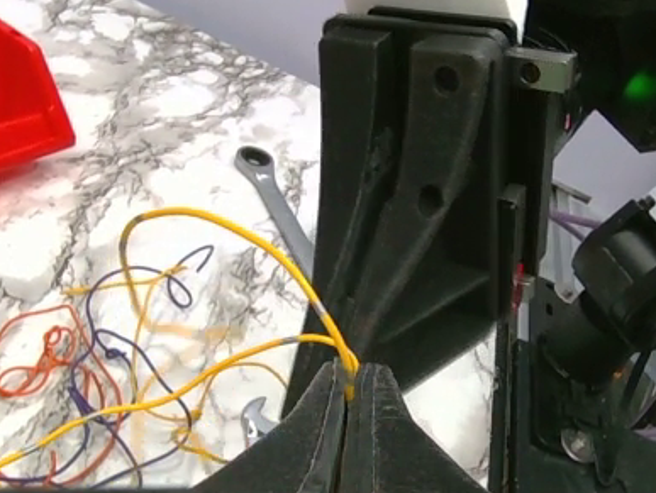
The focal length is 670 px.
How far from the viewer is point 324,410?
0.357ft

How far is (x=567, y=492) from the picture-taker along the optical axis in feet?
1.409

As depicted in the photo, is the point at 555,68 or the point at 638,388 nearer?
the point at 555,68

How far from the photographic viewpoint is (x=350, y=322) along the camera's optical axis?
193 millimetres

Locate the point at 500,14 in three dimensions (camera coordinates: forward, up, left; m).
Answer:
(0.186, 0.064, -0.048)

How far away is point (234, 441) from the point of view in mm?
382

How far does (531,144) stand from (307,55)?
0.590 meters

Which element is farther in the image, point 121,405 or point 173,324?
point 173,324

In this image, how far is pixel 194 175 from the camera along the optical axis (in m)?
0.553

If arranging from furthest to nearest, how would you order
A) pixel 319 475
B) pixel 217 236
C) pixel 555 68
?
pixel 217 236 → pixel 555 68 → pixel 319 475

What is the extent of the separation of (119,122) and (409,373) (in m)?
0.434

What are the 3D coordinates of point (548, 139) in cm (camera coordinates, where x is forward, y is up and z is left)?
(19.9, 3.2, -6.7)

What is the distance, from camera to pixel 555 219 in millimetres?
681

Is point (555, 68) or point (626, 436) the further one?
point (626, 436)

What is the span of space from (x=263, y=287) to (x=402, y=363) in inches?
11.18

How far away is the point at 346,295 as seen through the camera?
0.197m

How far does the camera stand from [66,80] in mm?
589

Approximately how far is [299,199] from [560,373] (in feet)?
0.859

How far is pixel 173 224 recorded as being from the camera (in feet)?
1.650

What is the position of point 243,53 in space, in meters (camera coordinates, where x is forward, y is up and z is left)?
(0.747, 0.208, 0.090)

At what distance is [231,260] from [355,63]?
317 millimetres

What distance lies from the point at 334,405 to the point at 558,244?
0.616m

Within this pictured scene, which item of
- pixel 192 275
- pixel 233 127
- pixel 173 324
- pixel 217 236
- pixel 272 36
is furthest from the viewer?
pixel 272 36
